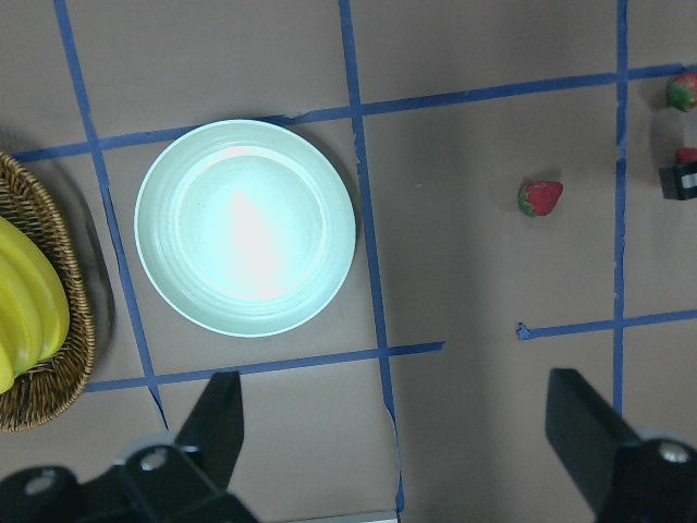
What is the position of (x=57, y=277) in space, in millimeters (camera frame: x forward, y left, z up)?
(463, 273, -16)

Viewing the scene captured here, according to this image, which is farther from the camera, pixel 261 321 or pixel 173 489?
pixel 261 321

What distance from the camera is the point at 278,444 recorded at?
542mm

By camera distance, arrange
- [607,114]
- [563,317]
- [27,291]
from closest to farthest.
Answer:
[27,291] → [607,114] → [563,317]

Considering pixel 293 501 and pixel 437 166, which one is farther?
pixel 293 501

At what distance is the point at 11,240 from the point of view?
0.44 m

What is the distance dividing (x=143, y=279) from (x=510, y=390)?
1.267 feet

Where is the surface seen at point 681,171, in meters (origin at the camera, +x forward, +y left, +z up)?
(0.382, -0.244, 0.066)

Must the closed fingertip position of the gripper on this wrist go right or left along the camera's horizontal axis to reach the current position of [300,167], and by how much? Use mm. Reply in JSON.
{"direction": "left", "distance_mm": 62}

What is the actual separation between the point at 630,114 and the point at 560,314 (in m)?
0.20

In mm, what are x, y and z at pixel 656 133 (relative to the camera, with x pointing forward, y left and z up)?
(466, -274, 116)

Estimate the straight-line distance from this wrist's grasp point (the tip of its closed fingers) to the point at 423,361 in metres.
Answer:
0.37

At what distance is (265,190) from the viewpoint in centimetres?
46.3

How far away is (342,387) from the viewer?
52.6 centimetres

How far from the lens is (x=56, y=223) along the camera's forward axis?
44.0 cm

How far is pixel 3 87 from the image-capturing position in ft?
1.45

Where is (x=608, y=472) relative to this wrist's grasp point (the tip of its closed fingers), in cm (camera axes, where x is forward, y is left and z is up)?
(-4.9, -4.3, -0.7)

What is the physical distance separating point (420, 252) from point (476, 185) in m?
0.08

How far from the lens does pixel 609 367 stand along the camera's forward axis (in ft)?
1.73

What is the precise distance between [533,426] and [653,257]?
0.21 m

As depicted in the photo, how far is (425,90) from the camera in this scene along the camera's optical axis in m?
0.45

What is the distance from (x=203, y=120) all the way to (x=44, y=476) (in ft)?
1.33

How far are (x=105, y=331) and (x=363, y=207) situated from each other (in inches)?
11.16

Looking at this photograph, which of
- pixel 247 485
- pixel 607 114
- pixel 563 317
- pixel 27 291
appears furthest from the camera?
pixel 247 485

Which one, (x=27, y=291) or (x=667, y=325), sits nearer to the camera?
(x=27, y=291)

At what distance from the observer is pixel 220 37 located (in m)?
0.44

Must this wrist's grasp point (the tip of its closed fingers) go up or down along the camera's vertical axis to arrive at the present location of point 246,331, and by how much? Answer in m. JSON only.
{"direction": "down", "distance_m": 0.030}
